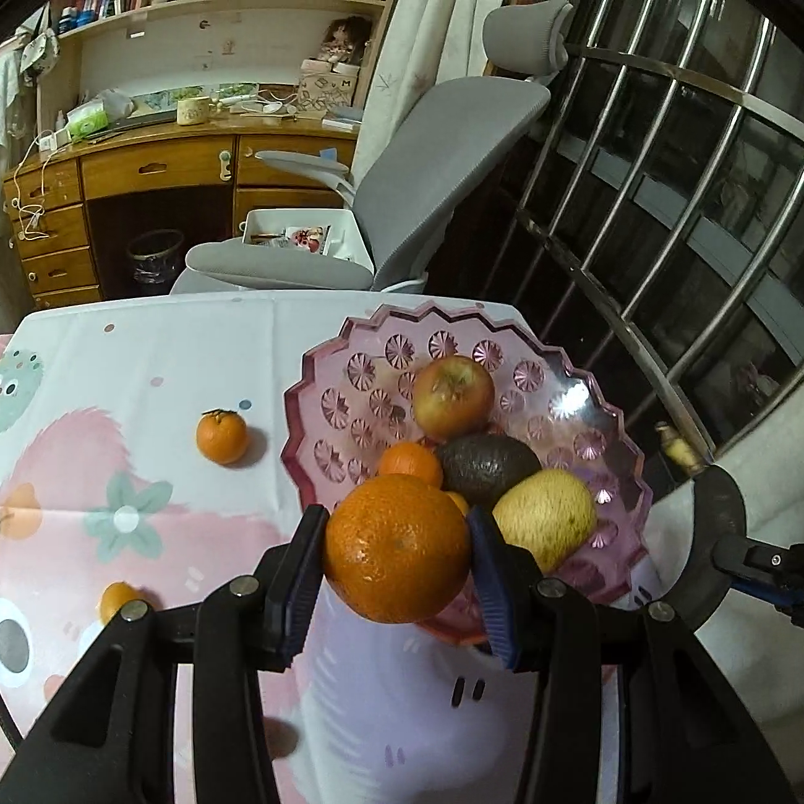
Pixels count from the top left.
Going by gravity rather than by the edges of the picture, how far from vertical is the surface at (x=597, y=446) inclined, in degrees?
39
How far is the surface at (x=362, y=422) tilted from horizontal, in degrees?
40
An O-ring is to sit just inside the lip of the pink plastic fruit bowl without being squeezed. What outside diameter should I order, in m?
0.258
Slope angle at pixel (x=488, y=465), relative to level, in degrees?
26
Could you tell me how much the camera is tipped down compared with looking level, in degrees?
48
